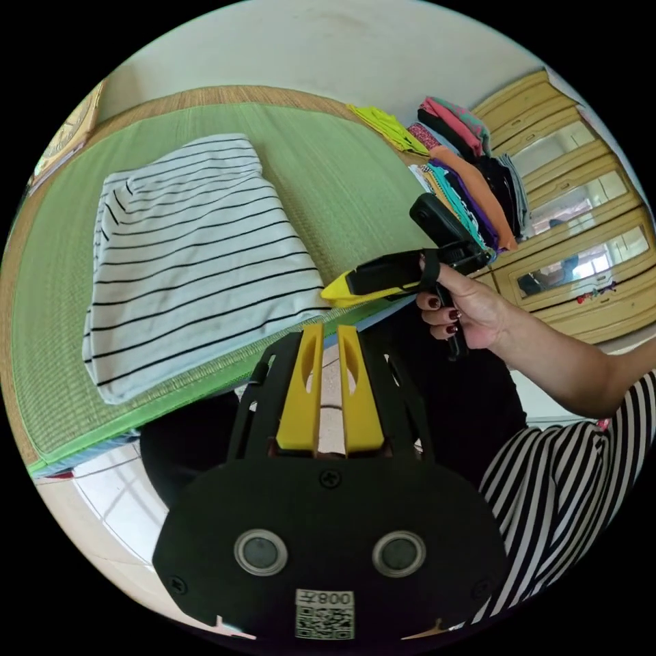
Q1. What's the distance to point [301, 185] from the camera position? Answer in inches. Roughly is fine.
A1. approx. 10in

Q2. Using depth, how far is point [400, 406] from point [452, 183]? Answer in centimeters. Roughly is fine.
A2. approx. 67cm

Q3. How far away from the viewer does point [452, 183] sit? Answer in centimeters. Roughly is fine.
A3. approx. 40cm

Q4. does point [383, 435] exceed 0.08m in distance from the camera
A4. nope

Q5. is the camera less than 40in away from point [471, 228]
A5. yep

